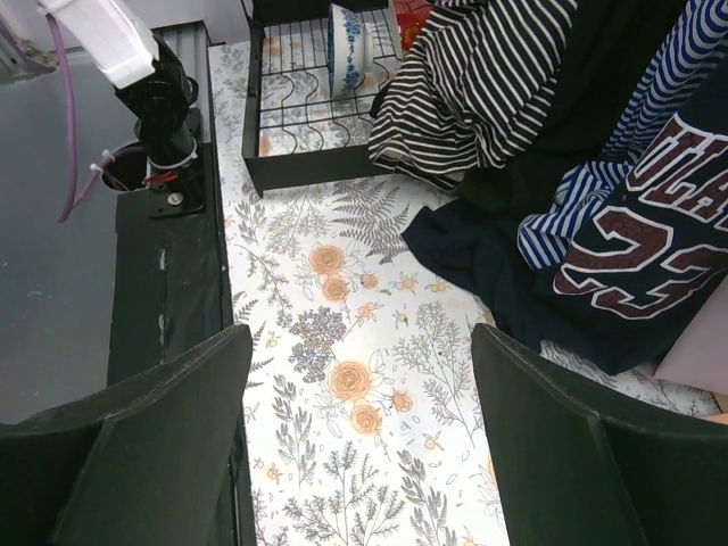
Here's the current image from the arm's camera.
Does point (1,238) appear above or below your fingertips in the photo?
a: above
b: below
a: above
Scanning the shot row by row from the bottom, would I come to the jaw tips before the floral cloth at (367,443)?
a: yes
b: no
b: no
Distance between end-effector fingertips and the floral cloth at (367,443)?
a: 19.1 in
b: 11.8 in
b: 11.8 in
